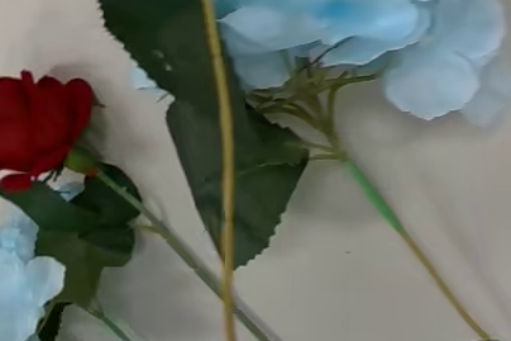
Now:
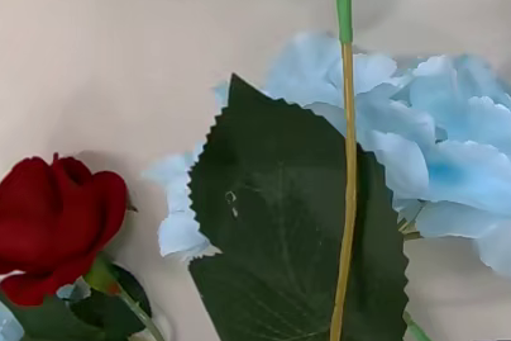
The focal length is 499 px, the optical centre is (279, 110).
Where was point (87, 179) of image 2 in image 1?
[56, 87]
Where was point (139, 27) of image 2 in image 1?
out of view
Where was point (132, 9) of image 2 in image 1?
out of view
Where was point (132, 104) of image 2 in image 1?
[74, 11]
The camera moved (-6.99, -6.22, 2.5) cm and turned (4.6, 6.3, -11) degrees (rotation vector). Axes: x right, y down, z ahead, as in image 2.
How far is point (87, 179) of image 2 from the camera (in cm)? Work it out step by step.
In image 1: (56, 87)
Lens distortion: small
Without the rotation = (56, 87) rotated by (-4.6, -6.3, 11) degrees = (-7, 77)
Disparity in y = 77 − 179 = -102 px
Pixels from centre = 77 − 110 = -33 px
Depth = (focal length × move down − pixels from centre × move ahead) ÷ disparity = (499 × (-6.22) − (-33) × 2.5) ÷ (-102) = (-3103.78 − (-82.5)) ÷ (-102) = -3021.28 ÷ (-102) = 29.6 cm
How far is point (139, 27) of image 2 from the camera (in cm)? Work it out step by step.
In image 1: out of view, so can't triangulate
Depth ≈ 26.4 cm
